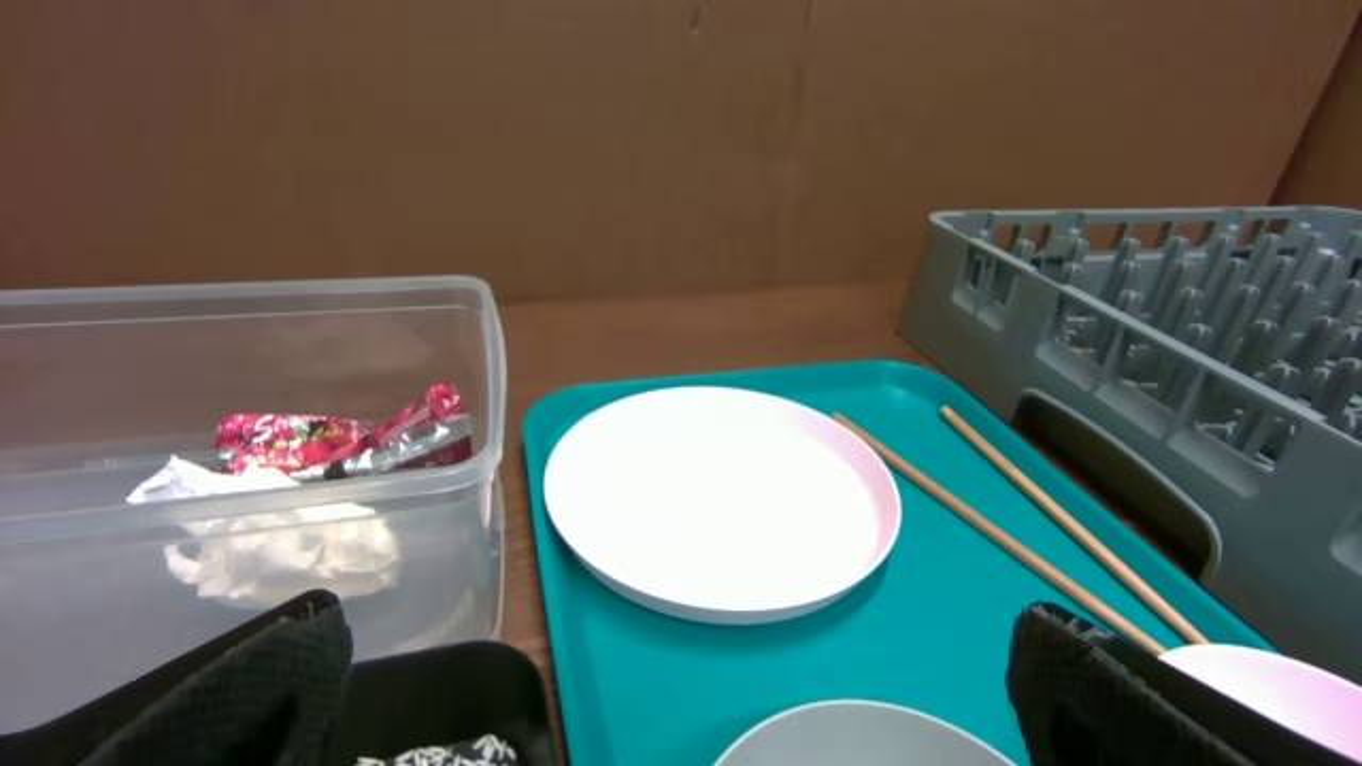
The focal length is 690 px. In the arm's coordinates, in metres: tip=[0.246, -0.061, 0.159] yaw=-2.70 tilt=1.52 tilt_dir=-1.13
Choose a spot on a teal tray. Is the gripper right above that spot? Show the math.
Teal tray: pixel (669, 681)
Spot straight below the gripper: below the image
Error right in the image ≈ 0.006 m
Error up in the image ≈ 0.121 m
Image right, in the arm's axes = (cos(yaw), sin(yaw)) = (cos(-2.70), sin(-2.70)) = (-0.904, -0.427)
Image up, in the arm's axes = (-sin(yaw), cos(yaw)) = (0.427, -0.904)
Move = error right × image right + error up × image up = 0.006 × (-0.904, -0.427) + 0.121 × (0.427, -0.904) = (0.046, -0.112) m
Goal = tip + move = (0.246, -0.061) + (0.046, -0.112) = (0.292, -0.173) m
Length of the move = √(0.046² + (-0.112)²) = 0.121 m
Lined up (within 0.02 m)? 0.121 ≥ 0.02, so no
